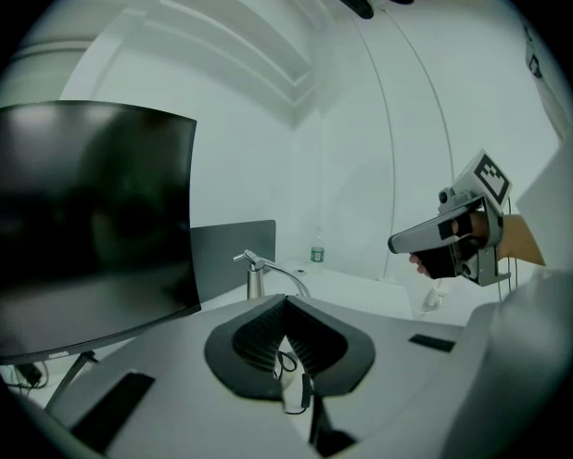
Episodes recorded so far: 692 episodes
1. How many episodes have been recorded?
So far, 692 episodes have been recorded.
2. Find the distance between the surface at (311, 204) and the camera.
77.4 cm
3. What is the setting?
It is a white-walled room with a pale desk or table.
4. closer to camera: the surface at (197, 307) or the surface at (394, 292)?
The surface at (197, 307)
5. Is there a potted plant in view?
No, there isn't.
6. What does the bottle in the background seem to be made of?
Clear plastic
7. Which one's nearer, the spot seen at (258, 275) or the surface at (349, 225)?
The spot seen at (258, 275)
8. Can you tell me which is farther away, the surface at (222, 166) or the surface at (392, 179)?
The surface at (392, 179)
